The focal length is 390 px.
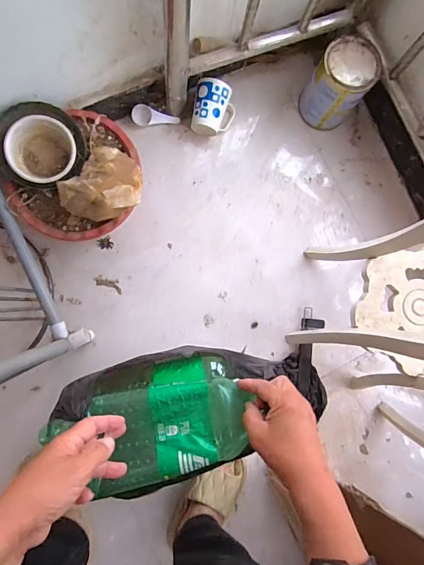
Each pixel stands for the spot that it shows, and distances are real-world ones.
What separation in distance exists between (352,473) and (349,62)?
90.7 centimetres

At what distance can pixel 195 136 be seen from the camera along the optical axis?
0.93m

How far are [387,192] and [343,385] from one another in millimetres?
485

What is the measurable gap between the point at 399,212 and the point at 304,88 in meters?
0.39

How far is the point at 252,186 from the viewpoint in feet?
3.05

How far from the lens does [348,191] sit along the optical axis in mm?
948

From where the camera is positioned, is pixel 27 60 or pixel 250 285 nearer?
pixel 27 60

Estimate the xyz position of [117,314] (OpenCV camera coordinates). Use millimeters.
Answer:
(-217, 74, 885)

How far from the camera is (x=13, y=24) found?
61.2cm

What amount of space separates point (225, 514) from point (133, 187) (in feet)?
2.28

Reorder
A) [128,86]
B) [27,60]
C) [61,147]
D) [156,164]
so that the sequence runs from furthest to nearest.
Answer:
[156,164], [128,86], [61,147], [27,60]

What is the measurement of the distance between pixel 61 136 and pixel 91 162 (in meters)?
0.09

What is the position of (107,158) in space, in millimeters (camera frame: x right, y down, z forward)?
(-194, -231, 719)

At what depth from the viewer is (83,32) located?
0.65m

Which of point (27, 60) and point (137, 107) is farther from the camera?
point (137, 107)

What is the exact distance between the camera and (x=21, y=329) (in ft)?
2.93

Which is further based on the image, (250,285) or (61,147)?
(250,285)

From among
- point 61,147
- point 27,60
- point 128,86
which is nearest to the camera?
point 27,60

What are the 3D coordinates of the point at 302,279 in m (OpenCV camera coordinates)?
(0.217, -0.008, 0.924)

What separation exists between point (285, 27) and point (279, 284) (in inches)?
21.13

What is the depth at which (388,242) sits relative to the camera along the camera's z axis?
25.97 inches

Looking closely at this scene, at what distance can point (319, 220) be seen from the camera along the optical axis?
94.7 centimetres

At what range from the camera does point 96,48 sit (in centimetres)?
70.5
